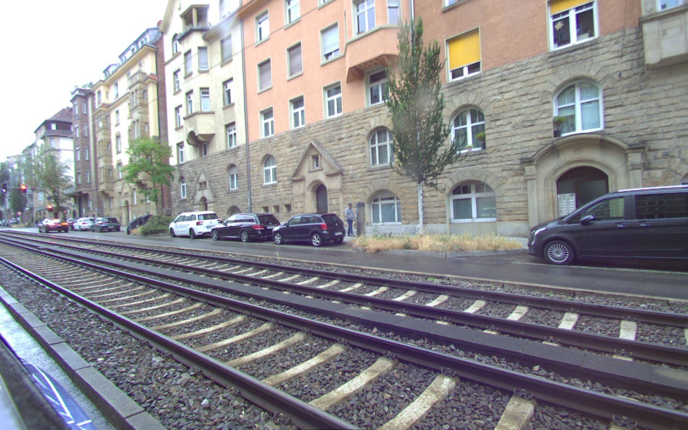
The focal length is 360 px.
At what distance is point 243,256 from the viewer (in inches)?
473

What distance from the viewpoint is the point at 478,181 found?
52.0 ft

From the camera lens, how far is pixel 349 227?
60.3 feet

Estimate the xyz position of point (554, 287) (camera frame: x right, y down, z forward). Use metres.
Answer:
(5.64, 1.87, 9.35)

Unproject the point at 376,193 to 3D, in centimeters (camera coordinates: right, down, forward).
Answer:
(203, -106, 1922)

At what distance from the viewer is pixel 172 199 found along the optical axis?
1356 inches

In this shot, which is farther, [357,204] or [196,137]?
[196,137]

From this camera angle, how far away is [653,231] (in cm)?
813

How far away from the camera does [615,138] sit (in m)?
12.0

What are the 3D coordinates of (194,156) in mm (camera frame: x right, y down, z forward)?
(-12709, -4963, 31535)

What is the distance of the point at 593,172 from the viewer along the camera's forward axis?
1315 cm

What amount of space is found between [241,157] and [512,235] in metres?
19.5

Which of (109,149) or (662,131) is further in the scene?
(109,149)

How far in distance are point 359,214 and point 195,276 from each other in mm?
8809

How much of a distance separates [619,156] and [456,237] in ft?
19.7

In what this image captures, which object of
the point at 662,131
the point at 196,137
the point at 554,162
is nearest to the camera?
the point at 662,131

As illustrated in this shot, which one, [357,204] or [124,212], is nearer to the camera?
[357,204]

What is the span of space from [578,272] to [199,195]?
93.0 feet

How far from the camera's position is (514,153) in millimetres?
14426

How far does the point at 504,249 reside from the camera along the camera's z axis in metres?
11.5

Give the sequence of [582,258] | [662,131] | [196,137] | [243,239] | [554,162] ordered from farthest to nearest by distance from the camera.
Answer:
[196,137]
[243,239]
[554,162]
[662,131]
[582,258]

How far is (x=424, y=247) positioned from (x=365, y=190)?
25.3ft

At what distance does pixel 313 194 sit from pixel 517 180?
12.0 meters
